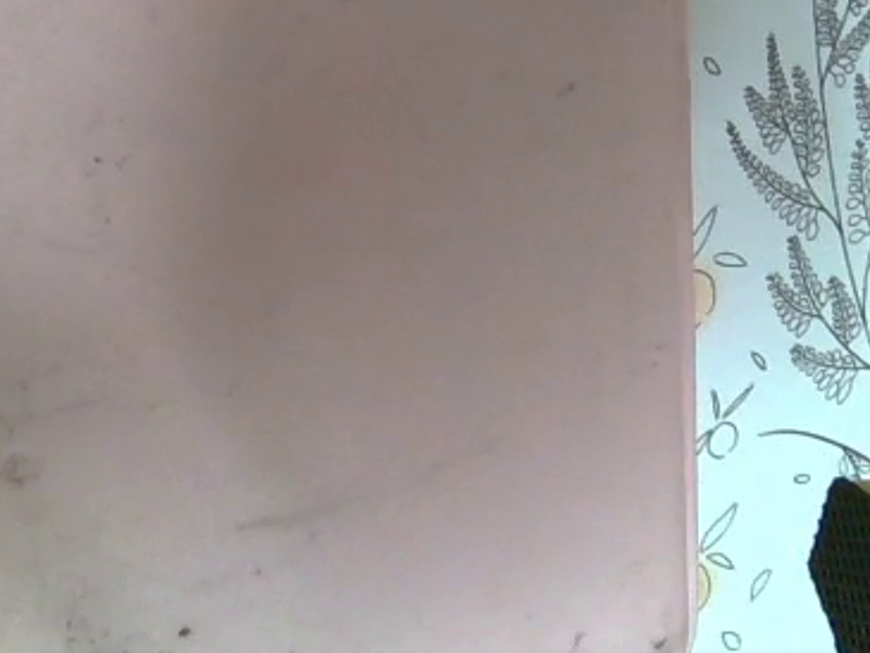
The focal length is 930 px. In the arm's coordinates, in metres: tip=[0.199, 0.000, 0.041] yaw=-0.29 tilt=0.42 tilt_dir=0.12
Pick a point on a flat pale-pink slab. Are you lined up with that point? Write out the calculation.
Flat pale-pink slab: pixel (239, 165)
Going straight down, the gripper lands at: (359, 529)
Gap right in the image ≈ -0.011 m
Gap up in the image ≈ 0.041 m
Image right, in the arm's axes = (cos(yaw), sin(yaw)) = (cos(-0.29), sin(-0.29)) = (0.958, -0.286)
Image up, in the arm's axes = (-sin(yaw), cos(yaw)) = (0.286, 0.958)
Move = gap right · image right + gap up · image up = -0.011 · (0.958, -0.286) + 0.041 · (0.286, 0.958) = (0.001, 0.042) m
Target = tip + move = (0.199, 0.000) + (0.001, 0.042) = (0.200, 0.042) m
Length of the move = √(0.001² + 0.042²) = 0.042 m
Lined up (within 0.02 m)? 0.042 ≥ 0.02, so no
